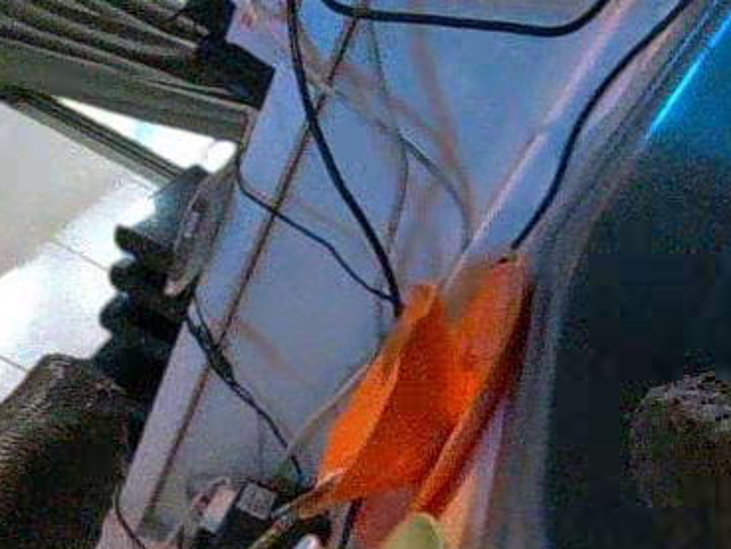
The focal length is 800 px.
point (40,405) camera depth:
3.2 in
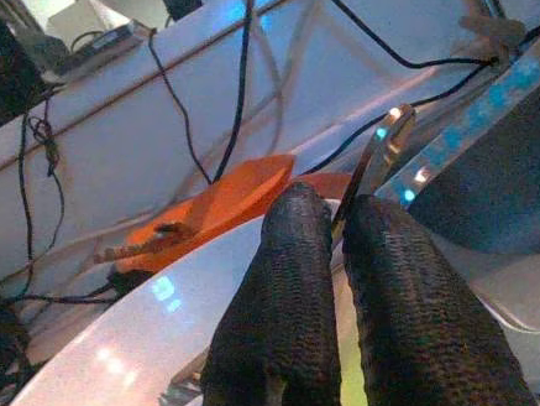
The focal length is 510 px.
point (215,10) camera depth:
21.3 in
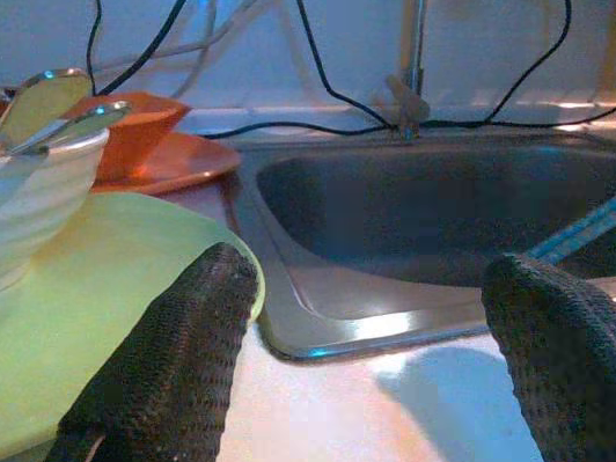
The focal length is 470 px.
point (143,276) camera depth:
8.8 in
